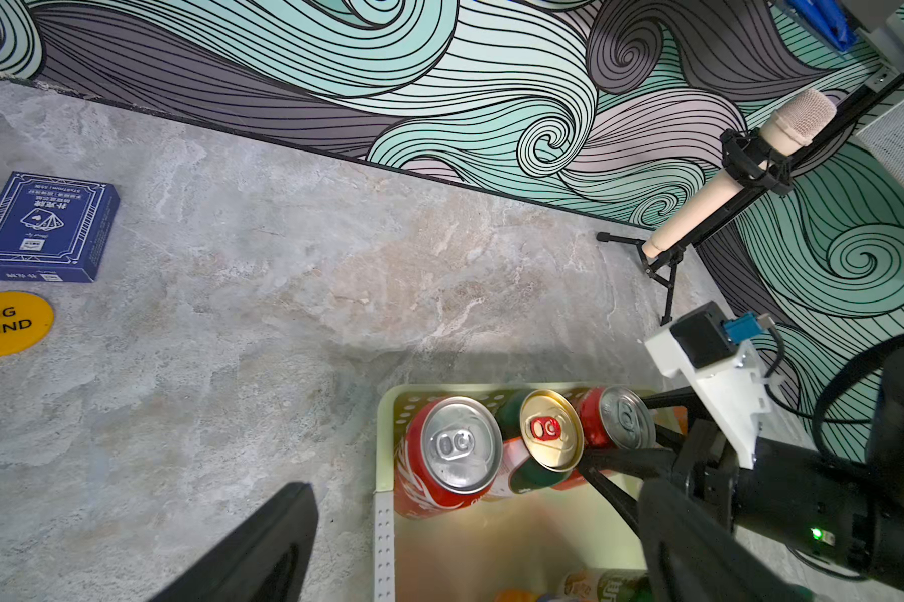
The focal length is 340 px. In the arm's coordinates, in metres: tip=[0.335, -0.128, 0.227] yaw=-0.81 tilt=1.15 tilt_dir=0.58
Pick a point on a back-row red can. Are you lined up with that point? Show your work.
Back-row red can: pixel (621, 417)
Where the gripper would land if lowered straight down: (387, 539)
Error right in the image ≈ 0.163 m
Error up in the image ≈ 0.077 m
Image right, in the arm's axes = (cos(yaw), sin(yaw)) = (cos(-0.81), sin(-0.81)) = (0.689, -0.724)
Image up, in the arm's axes = (-sin(yaw), cos(yaw)) = (0.724, 0.689)
Move = error right × image right + error up × image up = 0.163 × (0.689, -0.724) + 0.077 × (0.724, 0.689) = (0.168, -0.065) m
Goal = tip + move = (0.335, -0.128) + (0.168, -0.065) = (0.503, -0.193) m
Length of the move = √(0.168² + (-0.065)²) = 0.180 m
Lined up (within 0.02 m)? 0.180 ≥ 0.02, so no
